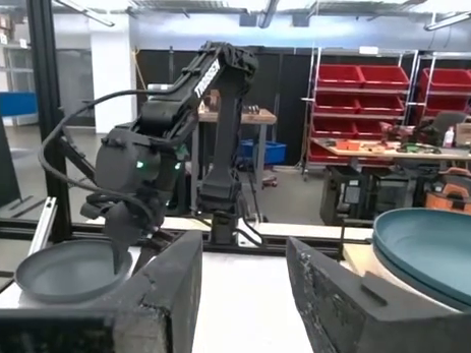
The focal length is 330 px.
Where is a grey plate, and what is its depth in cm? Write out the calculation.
Position in the image: (65, 275)
Opposite edges: (16, 271), (128, 271)
Apparent span = 128 - 16 = 112 px
Real span ≈ 19.7 cm
Depth = focal length × real span / apparent span = 330 × 19.7 / 112 = 58.0 cm
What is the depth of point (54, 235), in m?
0.71
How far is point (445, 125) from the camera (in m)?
3.01
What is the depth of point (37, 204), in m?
3.14
